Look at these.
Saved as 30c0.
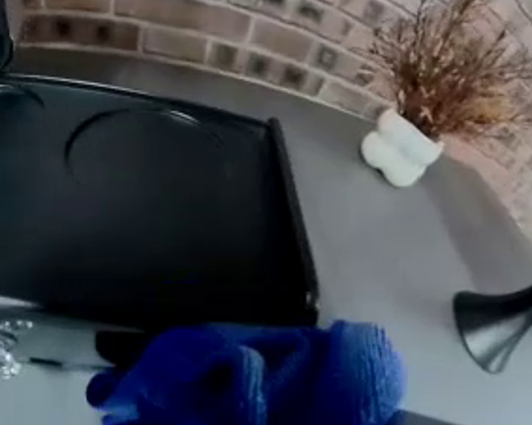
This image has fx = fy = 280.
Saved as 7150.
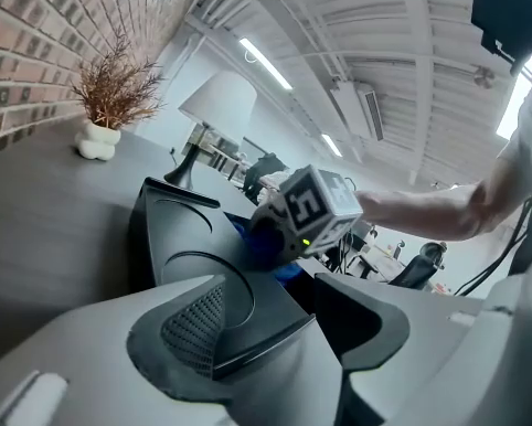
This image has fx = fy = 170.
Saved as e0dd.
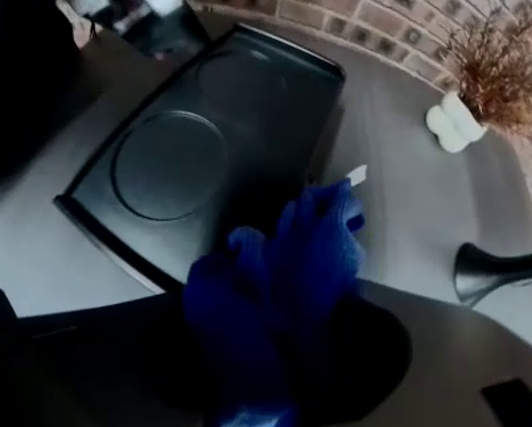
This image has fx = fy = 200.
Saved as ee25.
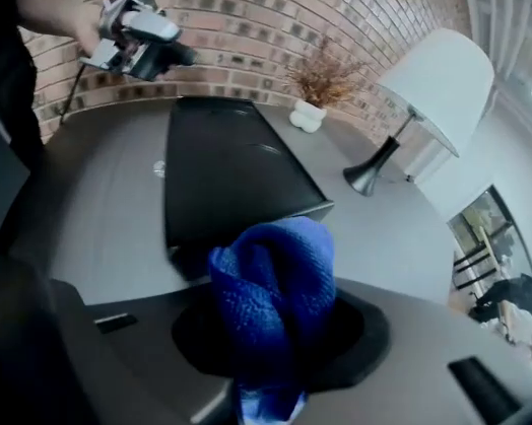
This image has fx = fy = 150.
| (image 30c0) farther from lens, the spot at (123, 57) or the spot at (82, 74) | the spot at (123, 57) |
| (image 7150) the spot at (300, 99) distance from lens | 321 centimeters |
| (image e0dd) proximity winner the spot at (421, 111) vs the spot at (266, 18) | the spot at (421, 111) |
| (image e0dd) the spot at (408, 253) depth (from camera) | 22 centimeters |
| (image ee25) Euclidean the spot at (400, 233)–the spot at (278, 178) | 32 centimeters |
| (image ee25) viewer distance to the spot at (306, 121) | 40 centimeters |
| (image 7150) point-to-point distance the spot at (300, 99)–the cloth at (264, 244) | 402 centimeters |
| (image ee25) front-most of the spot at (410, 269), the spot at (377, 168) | the spot at (410, 269) |
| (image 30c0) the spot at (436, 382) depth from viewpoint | 19 centimeters |
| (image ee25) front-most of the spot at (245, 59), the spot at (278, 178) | the spot at (278, 178) |
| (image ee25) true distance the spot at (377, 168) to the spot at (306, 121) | 25 centimeters |
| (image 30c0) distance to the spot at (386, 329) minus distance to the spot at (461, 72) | -5 centimeters |
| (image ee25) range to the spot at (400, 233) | 27 centimeters |
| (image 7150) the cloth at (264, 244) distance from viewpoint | 27 centimeters |
